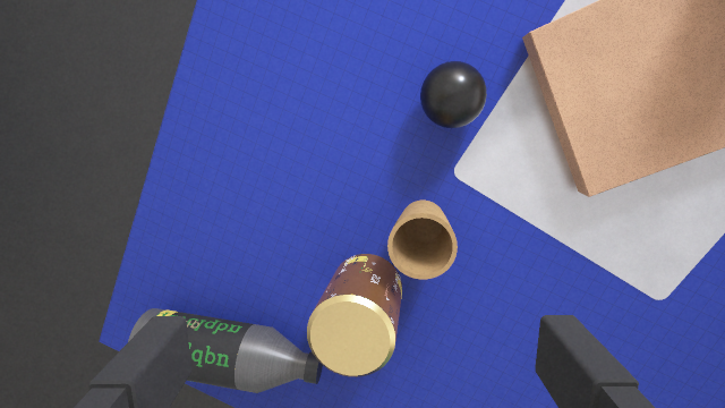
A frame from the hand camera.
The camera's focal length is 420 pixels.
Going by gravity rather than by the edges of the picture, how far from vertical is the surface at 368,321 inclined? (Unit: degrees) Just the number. 90
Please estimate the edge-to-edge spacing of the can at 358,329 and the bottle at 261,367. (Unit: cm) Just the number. 4
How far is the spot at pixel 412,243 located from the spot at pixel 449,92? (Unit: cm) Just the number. 15
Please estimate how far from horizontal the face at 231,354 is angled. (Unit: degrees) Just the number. 34
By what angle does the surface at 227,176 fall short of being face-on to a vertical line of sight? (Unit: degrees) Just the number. 0
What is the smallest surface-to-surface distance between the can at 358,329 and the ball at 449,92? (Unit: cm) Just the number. 14
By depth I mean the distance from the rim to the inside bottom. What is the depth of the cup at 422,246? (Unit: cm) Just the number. 7
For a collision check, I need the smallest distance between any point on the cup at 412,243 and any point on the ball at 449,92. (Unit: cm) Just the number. 7
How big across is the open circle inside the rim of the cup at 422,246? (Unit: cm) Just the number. 5
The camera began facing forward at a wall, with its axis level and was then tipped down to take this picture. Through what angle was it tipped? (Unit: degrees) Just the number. 75
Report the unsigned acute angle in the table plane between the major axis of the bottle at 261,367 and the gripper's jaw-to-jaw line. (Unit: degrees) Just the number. 5
